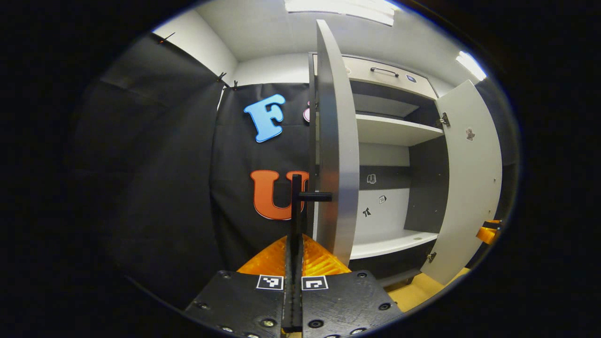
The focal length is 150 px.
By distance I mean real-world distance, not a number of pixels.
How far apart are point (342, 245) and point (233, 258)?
2.882ft

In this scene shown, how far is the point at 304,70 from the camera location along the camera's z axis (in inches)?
50.29

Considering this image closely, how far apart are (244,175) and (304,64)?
1523 millimetres

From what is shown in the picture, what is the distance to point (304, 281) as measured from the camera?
63 mm

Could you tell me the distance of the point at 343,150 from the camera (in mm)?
109

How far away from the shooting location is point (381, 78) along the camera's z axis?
0.321 metres

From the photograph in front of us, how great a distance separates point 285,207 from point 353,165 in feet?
2.213

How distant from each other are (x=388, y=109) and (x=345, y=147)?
1.893ft

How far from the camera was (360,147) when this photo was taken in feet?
1.904

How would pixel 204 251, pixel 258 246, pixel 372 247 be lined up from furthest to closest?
1. pixel 258 246
2. pixel 204 251
3. pixel 372 247

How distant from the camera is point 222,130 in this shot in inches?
29.07

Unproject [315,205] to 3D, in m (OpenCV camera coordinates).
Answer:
(0.033, 0.081, 0.302)

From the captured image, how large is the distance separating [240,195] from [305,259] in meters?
0.699

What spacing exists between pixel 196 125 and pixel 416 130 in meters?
0.884

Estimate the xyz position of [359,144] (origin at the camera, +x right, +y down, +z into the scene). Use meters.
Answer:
(0.248, -0.125, 0.579)

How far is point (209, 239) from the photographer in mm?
558

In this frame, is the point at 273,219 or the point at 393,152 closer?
the point at 393,152

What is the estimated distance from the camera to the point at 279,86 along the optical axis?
81.1cm

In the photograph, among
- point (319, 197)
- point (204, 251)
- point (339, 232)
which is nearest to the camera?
point (339, 232)

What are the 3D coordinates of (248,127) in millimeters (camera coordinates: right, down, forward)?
(-290, -279, 781)

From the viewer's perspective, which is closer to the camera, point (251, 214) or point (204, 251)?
point (204, 251)

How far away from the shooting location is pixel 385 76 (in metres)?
0.321

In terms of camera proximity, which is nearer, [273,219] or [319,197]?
[319,197]
